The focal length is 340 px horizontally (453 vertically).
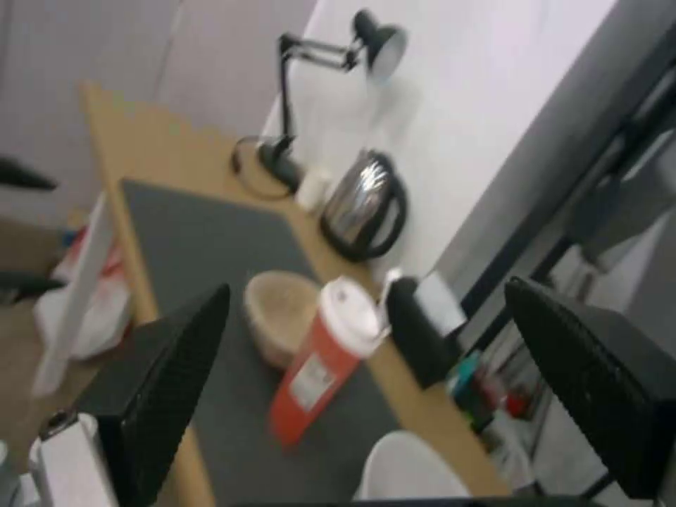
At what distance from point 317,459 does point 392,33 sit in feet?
2.337

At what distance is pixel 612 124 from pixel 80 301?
141.6cm

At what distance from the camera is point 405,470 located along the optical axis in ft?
1.722

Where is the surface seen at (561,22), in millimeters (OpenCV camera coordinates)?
(498, -387, 759)

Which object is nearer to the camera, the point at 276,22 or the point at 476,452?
the point at 476,452

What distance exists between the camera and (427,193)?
96.1 centimetres

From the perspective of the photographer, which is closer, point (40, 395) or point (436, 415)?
point (436, 415)

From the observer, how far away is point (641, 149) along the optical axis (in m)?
0.640

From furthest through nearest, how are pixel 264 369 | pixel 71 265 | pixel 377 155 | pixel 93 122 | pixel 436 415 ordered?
pixel 71 265, pixel 377 155, pixel 436 415, pixel 93 122, pixel 264 369

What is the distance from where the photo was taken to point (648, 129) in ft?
2.569

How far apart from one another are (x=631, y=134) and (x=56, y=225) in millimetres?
2034

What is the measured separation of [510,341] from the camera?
70.54 inches

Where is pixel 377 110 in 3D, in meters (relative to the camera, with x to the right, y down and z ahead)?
(0.120, -0.341, 1.087)

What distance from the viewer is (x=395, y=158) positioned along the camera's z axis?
1.035 metres

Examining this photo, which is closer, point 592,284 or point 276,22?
point 276,22

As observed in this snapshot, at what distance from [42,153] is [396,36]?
1.340 metres

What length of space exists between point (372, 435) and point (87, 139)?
1.371 meters

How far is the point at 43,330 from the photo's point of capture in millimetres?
1167

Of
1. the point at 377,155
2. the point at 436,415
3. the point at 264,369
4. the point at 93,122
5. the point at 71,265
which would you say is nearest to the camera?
the point at 264,369

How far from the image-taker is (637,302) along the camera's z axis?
157.4cm

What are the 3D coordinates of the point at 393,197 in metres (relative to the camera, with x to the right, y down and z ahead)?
(0.149, -0.116, 0.948)

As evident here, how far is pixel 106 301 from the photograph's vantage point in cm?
117.9

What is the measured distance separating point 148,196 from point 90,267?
442 mm
